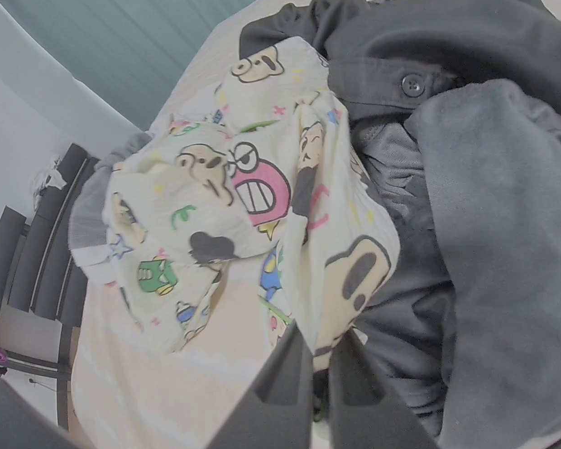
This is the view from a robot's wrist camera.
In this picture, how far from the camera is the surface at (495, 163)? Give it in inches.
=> 2.6 inches.
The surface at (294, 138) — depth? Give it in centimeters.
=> 10.7 centimeters.
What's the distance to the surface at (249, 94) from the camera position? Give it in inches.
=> 5.5 inches.
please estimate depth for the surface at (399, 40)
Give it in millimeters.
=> 89 millimeters.
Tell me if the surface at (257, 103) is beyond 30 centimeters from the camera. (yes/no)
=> No.
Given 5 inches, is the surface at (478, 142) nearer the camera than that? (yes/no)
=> Yes.
